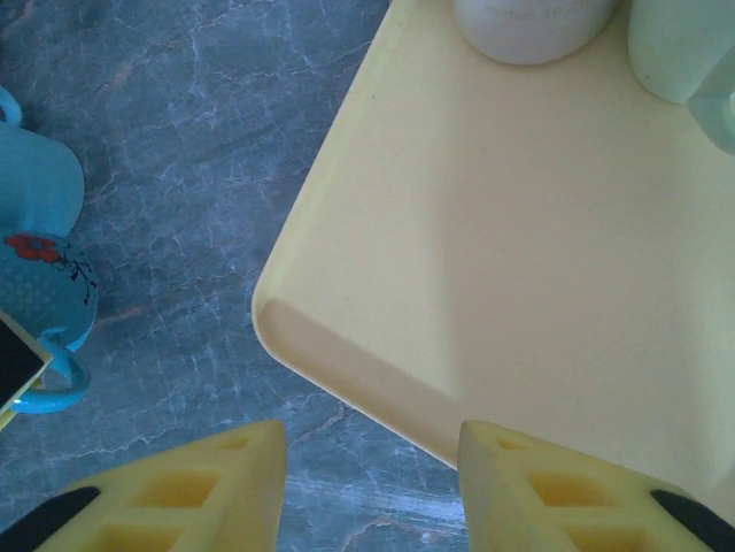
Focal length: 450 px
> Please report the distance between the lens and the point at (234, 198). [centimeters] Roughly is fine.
The point at (234, 198) sits 29cm from the camera.
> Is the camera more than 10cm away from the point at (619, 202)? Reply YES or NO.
YES.
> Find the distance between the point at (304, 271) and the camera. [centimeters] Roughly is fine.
In camera coordinates, the point at (304, 271) has a depth of 27cm.
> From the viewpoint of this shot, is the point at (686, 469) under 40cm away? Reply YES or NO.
YES.
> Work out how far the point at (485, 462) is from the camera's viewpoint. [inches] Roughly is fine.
From where the picture was taken, the point at (485, 462) is about 3in away.
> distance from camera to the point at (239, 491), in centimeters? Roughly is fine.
Relative to the camera, the point at (239, 491) sits at a depth of 6cm.
